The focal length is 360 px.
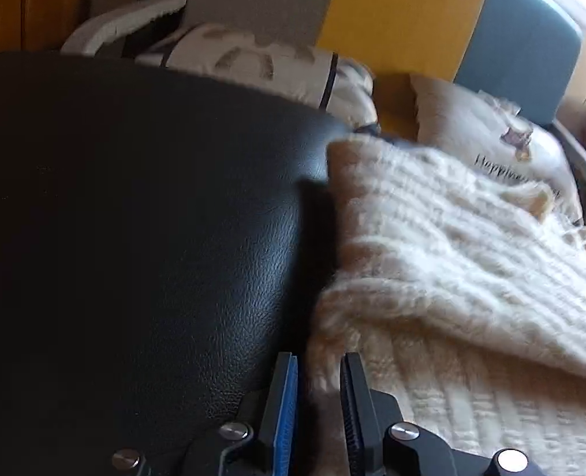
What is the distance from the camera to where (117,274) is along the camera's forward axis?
149 mm

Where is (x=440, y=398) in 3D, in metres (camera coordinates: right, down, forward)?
(0.062, 0.067, 0.129)

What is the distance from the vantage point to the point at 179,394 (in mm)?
118

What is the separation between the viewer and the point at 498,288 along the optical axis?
0.170m

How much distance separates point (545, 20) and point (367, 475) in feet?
3.865

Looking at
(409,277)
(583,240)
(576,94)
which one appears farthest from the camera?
(576,94)

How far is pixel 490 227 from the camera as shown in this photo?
20.4 cm

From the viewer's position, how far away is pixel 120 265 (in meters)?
0.153

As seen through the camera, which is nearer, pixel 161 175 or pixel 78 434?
pixel 78 434

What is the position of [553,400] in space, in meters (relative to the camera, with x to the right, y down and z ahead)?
(0.143, 0.087, 0.141)

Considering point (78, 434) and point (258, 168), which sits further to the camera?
point (258, 168)

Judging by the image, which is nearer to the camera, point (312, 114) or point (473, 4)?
point (312, 114)

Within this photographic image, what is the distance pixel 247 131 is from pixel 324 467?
0.238 meters

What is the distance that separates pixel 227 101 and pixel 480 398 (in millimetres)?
301

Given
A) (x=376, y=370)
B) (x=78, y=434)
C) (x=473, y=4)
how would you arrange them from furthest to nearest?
1. (x=473, y=4)
2. (x=376, y=370)
3. (x=78, y=434)

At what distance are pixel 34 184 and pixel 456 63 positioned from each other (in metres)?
0.973

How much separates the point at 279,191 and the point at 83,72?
281 millimetres

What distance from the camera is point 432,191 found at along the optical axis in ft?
0.698

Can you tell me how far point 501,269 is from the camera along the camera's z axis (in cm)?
18.0

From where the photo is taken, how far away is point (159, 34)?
83.4cm

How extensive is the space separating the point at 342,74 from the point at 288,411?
0.711 metres

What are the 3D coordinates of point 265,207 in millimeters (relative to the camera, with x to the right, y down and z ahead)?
(-16, -18, 209)

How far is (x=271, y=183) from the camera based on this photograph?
0.228 meters
